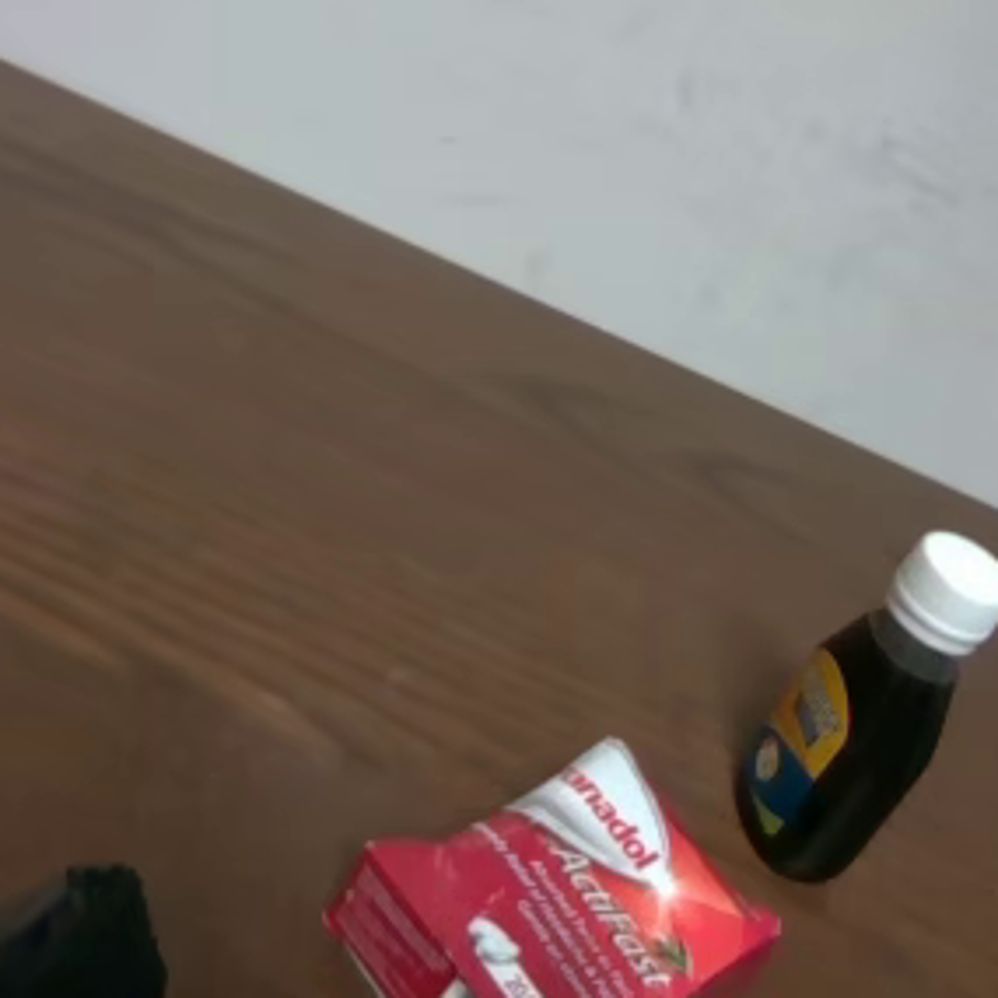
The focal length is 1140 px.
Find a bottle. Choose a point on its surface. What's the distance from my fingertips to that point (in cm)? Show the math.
Where the fingertips would meet: at (656, 917), depth ~ 9.5 cm
Bottle: at (849, 737), depth ~ 32.2 cm
Forward = object depth - fingertip depth = 32.2 - 9.5 = 22.7 cm
Right of the fingertips ~ 5.2 cm
Down from the fingertips ~ 2.9 cm
Straight-line distance = sqrt(forward**2 + right**2 + down**2) = sqrt(22.7**2 + 5.2**2 + 2.9**2) = 23.5 cm
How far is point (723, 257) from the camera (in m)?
0.586
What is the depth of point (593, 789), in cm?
29.1
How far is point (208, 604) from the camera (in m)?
0.338
